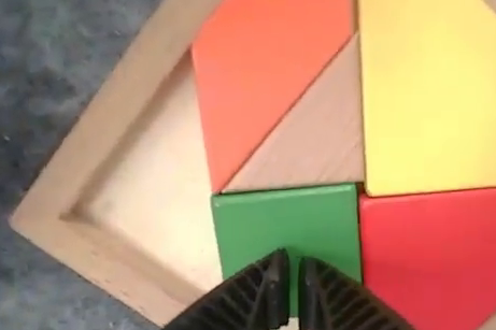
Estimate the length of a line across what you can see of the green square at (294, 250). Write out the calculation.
Real span ≈ 3.4 cm
Edge pixels: (219, 257), (359, 245)
Span in the image = √((359 - 219)² + (257 - 245)²) = 141 px
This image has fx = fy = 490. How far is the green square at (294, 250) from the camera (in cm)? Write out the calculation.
Depth = focal length · real span / span in the image = 490 · 3.4 / 141 = 11.8 cm
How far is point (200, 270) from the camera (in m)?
0.127
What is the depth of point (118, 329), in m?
0.133
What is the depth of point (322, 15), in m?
0.108
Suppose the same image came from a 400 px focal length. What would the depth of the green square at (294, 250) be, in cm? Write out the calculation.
Depth = focal length · real span / span in the image = 400 · 3.4 / 141 = 9.6 cm
